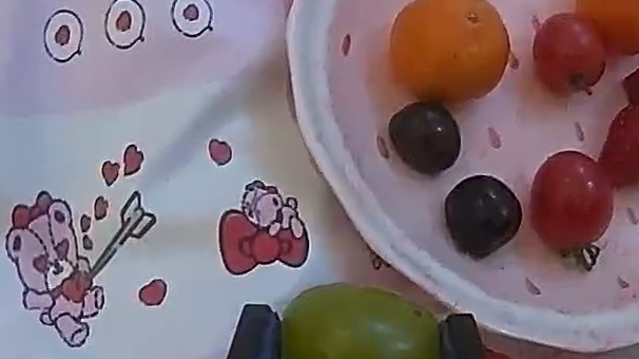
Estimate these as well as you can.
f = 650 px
(1) Starting at the camera, which would the arm touch after the shorter straight move, the green fruit at <360, 353> or the dark round fruit at <424, 133>?
Solution: the green fruit
(2) A point one quarter of the way from the dark round fruit at <424, 133> toward the red tomato at <570, 205> lies on which side of the dark round fruit at <424, 133>, left or right?
Solution: right
(3) Would the lens need a longer focus distance for the green fruit at <360, 353> than for the dark round fruit at <424, 133>?
Solution: no
(4) In which direction, leftward or rightward from the camera, would a sideways sweep of the red tomato at <570, 205> bring it into contact with the green fruit at <360, 353>?
Solution: leftward
(5) If the items were numbered upward starting from the bottom of the picture, which of the dark round fruit at <424, 133> or the red tomato at <570, 205> gets the smaller number?
Solution: the red tomato
